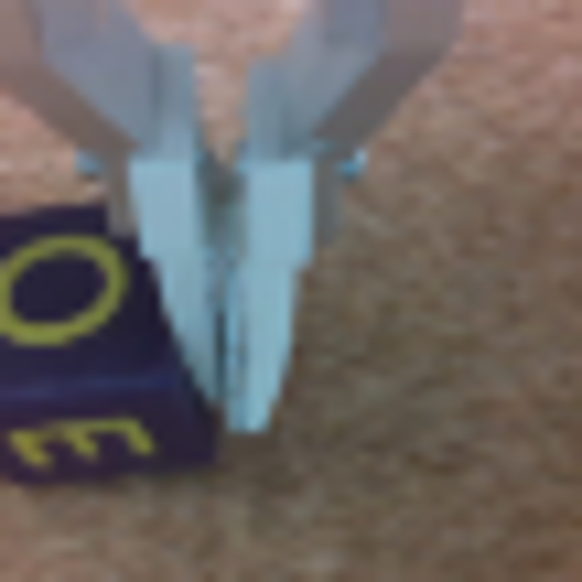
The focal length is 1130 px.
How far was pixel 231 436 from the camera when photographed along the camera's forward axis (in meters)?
0.19

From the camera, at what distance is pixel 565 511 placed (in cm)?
18.4

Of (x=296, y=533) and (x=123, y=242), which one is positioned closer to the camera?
(x=296, y=533)

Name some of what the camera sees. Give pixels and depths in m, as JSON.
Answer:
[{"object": "purple block", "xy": [37, 371], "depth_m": 0.229}]

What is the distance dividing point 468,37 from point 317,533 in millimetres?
110

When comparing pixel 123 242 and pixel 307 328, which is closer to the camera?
pixel 307 328

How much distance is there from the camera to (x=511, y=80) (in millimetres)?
230

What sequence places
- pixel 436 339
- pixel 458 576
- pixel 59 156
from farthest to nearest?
pixel 59 156 → pixel 436 339 → pixel 458 576

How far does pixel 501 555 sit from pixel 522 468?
0.051 ft

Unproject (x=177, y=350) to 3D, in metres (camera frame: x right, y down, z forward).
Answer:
(-0.024, 0.012, 0.236)

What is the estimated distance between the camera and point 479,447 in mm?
190

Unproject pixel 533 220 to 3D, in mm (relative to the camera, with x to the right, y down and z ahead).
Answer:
(45, -13, 213)

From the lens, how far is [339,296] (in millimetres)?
205

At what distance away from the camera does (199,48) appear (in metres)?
0.24

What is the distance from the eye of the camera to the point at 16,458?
0.26 m

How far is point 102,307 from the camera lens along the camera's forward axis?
0.768 ft

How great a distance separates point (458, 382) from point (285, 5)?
3.66 inches

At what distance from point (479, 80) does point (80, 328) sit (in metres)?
0.10
